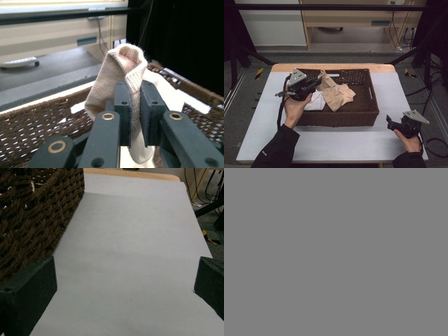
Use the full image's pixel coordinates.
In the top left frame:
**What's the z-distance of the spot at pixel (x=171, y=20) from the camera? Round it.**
I'd estimate 1.4 m.

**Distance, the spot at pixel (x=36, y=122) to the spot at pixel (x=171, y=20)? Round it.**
approx 1.4 m

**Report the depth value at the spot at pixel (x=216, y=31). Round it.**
Roughly 1.0 m.

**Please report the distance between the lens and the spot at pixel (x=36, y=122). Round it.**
Close to 0.3 m.

